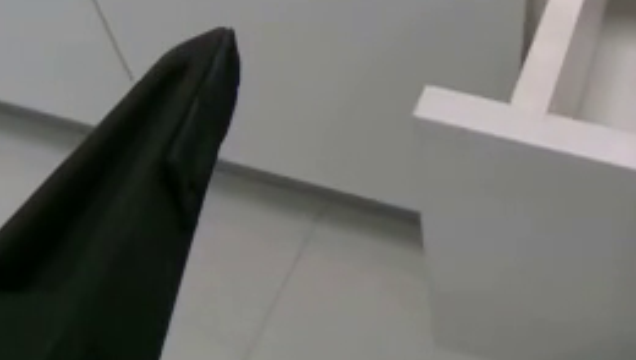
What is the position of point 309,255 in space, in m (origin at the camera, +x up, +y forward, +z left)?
(-0.080, 0.889, 0.005)

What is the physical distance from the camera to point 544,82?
370 millimetres

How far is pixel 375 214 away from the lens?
90.0 cm

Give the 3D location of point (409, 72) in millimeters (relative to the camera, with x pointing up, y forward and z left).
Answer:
(84, 630, -73)

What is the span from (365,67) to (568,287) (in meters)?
0.319

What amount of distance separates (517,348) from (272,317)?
0.451m

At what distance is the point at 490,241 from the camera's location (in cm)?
36.8

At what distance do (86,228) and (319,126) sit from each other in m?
0.645

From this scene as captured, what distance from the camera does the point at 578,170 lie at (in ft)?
1.004

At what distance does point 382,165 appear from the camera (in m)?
0.743

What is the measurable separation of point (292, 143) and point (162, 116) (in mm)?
667

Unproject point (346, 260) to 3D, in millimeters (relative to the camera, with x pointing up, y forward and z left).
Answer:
(-85, 878, -34)

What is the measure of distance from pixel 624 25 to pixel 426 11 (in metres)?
0.147

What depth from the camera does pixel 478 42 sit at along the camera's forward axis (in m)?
0.574

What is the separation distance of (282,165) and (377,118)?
15.3 cm

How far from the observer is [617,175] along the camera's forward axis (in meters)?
0.298

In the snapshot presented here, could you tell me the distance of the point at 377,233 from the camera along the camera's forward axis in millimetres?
886

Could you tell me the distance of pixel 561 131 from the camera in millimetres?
306
